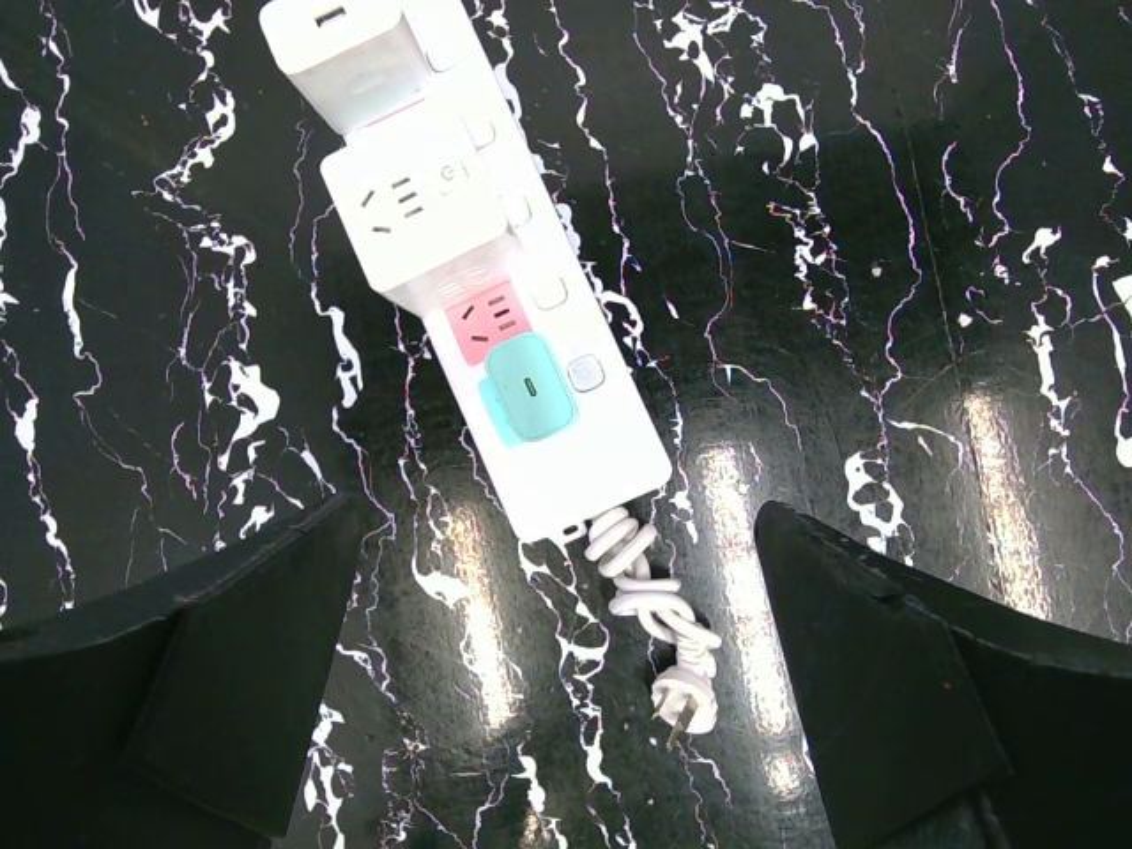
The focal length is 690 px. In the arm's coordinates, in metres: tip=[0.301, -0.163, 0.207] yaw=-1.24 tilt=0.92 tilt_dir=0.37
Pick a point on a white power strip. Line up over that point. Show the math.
White power strip: pixel (443, 202)
Where the gripper would land: (580, 493)
Error right in the picture ≈ -0.052 m
Error up in the picture ≈ 0.112 m
Picture right, in the arm's axes = (cos(yaw), sin(yaw)) = (cos(-1.24), sin(-1.24)) = (0.325, -0.946)
Picture up, in the arm's axes = (-sin(yaw), cos(yaw)) = (0.946, 0.325)
Move = error right · picture right + error up · picture up = -0.052 · (0.325, -0.946) + 0.112 · (0.946, 0.325) = (0.089, 0.086) m
New position = tip + move = (0.301, -0.163) + (0.089, 0.086) = (0.390, -0.077) m
Distance to move = √(0.089² + 0.086²) = 0.124 m
Lined up to begin with (within 0.02 m)? 0.124 ≥ 0.02, so no
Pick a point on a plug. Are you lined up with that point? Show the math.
Plug: pixel (411, 186)
Where the gripper would land: (580, 493)
Error right in the picture ≈ -0.064 m
Error up in the picture ≈ 0.117 m
Picture right, in the arm's axes = (cos(yaw), sin(yaw)) = (cos(-1.24), sin(-1.24)) = (0.325, -0.946)
Picture up, in the arm's axes = (-sin(yaw), cos(yaw)) = (0.946, 0.325)
Move = error right · picture right + error up · picture up = -0.064 · (0.325, -0.946) + 0.117 · (0.946, 0.325) = (0.090, 0.099) m
New position = tip + move = (0.301, -0.163) + (0.090, 0.099) = (0.391, -0.064) m
Distance to move = √(0.090² + 0.099²) = 0.134 m
Lined up (within 0.02 m)? 0.134 ≥ 0.02, so no
